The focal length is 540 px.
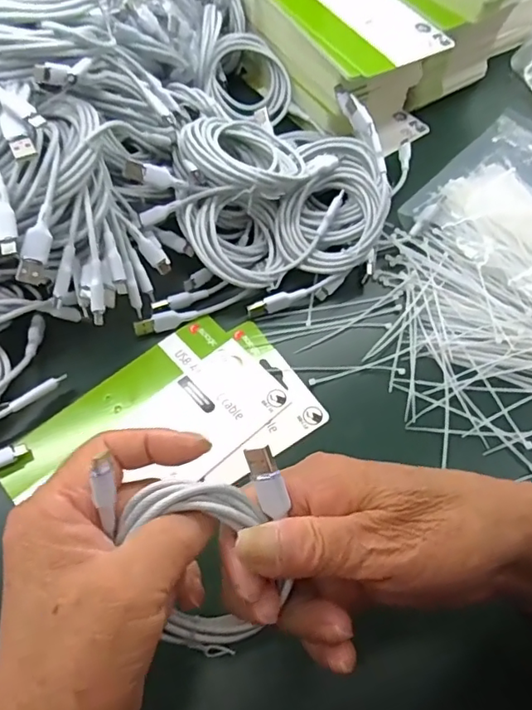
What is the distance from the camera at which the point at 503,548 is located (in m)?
0.224

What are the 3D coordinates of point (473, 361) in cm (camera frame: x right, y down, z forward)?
(15.2, 0.5, 39.1)

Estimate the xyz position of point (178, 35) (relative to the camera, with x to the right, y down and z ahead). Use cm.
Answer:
(-7.4, -27.3, 46.1)

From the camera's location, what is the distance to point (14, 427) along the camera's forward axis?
0.370m

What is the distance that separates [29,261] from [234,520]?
0.192 meters

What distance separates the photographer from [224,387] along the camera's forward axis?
377 mm

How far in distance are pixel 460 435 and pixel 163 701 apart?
0.825ft

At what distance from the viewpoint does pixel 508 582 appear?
0.245 meters

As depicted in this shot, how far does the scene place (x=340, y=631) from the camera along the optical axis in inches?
8.86

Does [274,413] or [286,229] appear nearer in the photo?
[274,413]

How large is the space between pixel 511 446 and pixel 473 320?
3.95 inches

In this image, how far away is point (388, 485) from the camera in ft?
0.748

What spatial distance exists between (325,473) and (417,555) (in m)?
0.050

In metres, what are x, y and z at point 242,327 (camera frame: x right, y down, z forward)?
(-0.018, -0.020, 0.404)

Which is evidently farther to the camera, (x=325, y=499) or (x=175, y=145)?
(x=175, y=145)

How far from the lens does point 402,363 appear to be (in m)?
0.390

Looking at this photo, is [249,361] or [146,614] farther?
[249,361]

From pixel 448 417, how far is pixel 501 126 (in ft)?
1.010

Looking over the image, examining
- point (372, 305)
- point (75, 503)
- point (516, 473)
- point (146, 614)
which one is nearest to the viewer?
point (146, 614)

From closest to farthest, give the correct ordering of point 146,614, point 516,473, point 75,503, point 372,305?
1. point 146,614
2. point 75,503
3. point 516,473
4. point 372,305

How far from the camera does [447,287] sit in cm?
41.7

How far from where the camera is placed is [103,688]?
18.5 cm

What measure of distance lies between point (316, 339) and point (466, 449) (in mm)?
130
